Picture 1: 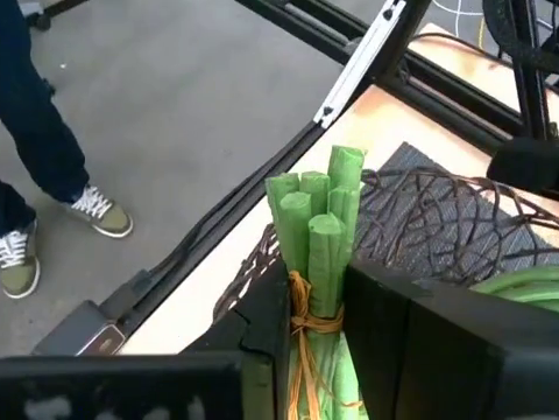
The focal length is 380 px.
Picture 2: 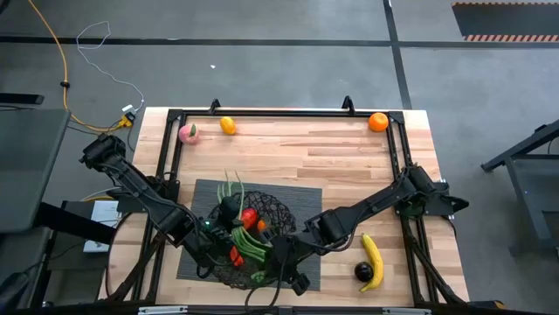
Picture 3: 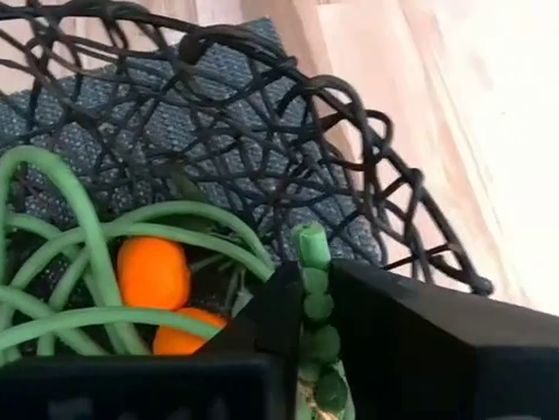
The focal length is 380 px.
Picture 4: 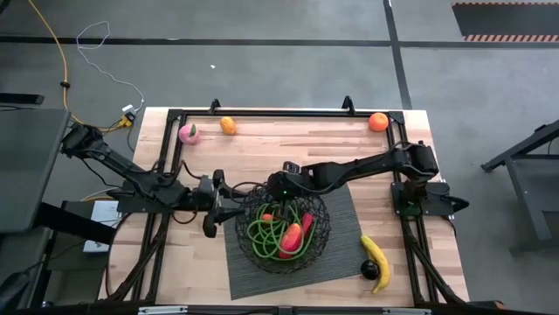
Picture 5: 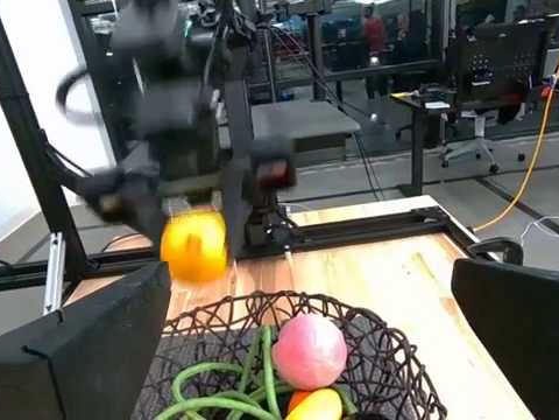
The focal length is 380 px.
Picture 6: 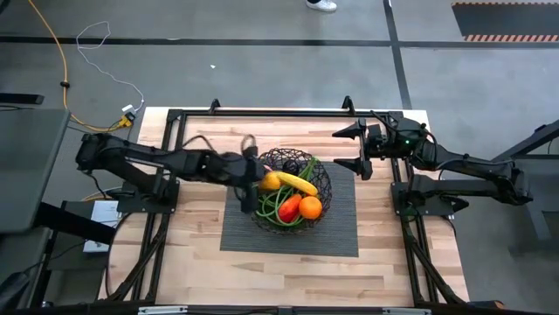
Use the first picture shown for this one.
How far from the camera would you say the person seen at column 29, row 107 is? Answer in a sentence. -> The camera is separated from the person seen at column 29, row 107 by 86 centimeters.
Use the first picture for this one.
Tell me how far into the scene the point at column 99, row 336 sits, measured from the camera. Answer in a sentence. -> The camera sees the point at column 99, row 336 at a depth of 25 centimeters.
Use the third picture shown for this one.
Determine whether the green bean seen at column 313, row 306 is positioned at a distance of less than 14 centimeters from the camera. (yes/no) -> yes
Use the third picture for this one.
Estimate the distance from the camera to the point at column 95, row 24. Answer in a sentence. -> The image puts the point at column 95, row 24 at a depth of 27 centimeters.
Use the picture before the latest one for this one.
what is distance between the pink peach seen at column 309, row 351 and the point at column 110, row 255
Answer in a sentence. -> Going straight from the pink peach seen at column 309, row 351 to the point at column 110, row 255 covers 57 centimeters.
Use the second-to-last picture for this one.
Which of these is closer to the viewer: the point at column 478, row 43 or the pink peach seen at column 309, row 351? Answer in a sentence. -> Between the point at column 478, row 43 and the pink peach seen at column 309, row 351, the one that comes first in depth is the pink peach seen at column 309, row 351.
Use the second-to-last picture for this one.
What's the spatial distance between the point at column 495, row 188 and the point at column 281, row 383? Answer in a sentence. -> distance from the point at column 495, row 188 to the point at column 281, row 383 is roughly 299 centimeters
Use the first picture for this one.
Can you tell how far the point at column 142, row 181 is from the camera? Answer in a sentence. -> The camera is separated from the point at column 142, row 181 by 130 centimeters.
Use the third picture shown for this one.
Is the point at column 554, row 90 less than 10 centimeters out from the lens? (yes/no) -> no
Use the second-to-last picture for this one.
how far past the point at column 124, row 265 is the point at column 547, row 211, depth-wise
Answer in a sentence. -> Seen from the camera, the point at column 547, row 211 lies further off than the point at column 124, row 265 by about 171 centimeters.
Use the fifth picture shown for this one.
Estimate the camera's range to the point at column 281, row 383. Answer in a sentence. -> The estimated depth of the point at column 281, row 383 from the camera is 42 centimeters.
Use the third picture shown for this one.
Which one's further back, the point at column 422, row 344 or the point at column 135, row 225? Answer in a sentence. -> Between the point at column 422, row 344 and the point at column 135, row 225, the object deeper in the scene is the point at column 135, row 225.
